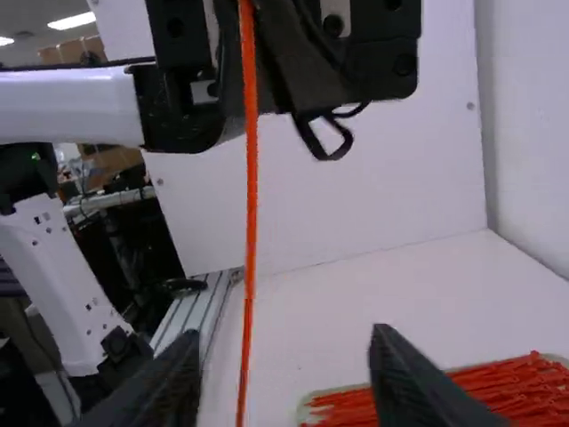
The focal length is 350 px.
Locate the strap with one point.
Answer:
(252, 179)

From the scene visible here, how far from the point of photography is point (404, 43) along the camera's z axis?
129mm

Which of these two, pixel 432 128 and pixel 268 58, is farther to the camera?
pixel 432 128

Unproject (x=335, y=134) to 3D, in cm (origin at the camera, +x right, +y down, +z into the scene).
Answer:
(11.3, -18.7, 78.9)

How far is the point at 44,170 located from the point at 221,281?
550 mm

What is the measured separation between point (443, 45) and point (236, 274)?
70.5cm

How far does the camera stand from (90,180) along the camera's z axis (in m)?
2.476

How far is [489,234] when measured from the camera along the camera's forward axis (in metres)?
0.834

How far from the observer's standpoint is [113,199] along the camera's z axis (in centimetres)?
173.3

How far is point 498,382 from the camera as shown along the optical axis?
17.81 inches

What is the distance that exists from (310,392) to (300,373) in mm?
46

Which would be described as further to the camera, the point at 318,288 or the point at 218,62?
the point at 318,288

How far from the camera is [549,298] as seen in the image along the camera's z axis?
0.589m

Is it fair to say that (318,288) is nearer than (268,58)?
No

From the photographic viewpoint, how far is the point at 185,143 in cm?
23.0

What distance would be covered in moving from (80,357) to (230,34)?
0.383 m

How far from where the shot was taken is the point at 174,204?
85.0cm

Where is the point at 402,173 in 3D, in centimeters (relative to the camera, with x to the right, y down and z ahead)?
(27.4, -10.3, 81.9)
